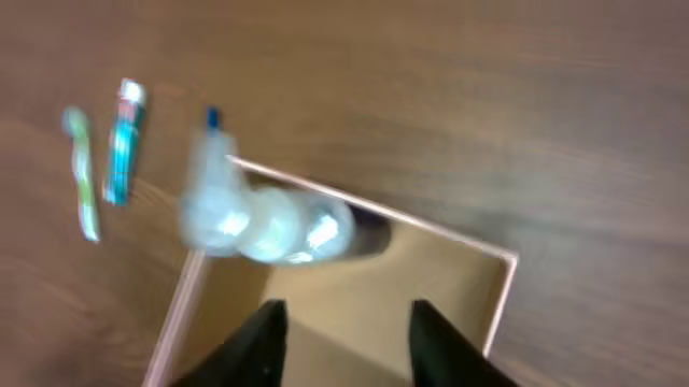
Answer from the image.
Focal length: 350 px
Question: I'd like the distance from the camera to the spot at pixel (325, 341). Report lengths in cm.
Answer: Depth: 29.7 cm.

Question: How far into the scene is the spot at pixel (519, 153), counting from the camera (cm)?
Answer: That's 26.9 cm.

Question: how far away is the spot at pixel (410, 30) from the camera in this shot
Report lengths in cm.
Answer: I'd estimate 32.1 cm.

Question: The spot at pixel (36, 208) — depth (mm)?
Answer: I'd estimate 481 mm.

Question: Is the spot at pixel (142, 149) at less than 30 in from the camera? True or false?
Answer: true

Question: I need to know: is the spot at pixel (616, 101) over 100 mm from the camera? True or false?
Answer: true

